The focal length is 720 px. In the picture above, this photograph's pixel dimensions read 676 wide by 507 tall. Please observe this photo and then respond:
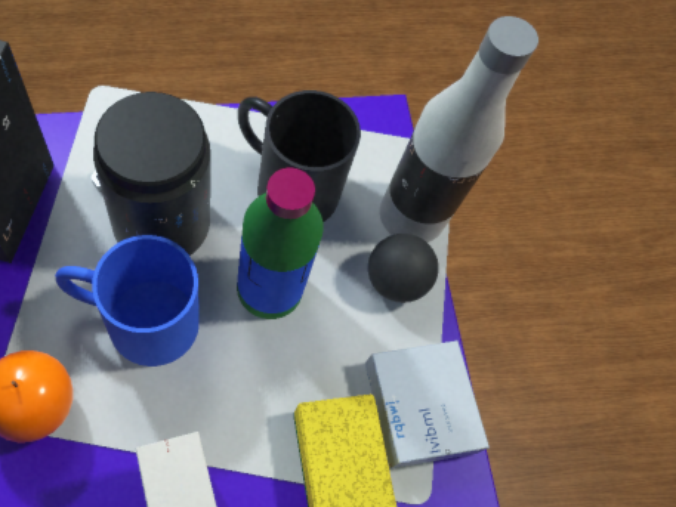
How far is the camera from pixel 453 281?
143.6cm

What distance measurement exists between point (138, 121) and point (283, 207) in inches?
5.24

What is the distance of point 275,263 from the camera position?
0.490 meters

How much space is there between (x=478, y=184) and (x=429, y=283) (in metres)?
0.994

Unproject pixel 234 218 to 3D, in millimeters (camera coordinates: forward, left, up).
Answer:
(626, 91, 31)

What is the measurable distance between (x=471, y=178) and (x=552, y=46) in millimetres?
1309

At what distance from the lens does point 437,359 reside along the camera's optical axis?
57.2 centimetres

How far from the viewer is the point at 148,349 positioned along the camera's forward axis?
0.518 meters

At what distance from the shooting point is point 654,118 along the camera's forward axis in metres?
1.682

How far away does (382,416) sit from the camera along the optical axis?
56.0 centimetres

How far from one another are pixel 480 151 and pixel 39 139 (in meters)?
0.348

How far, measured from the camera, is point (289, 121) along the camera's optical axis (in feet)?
1.970

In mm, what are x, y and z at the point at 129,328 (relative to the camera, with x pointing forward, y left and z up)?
(481, 143, -52)

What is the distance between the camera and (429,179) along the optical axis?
0.551 metres
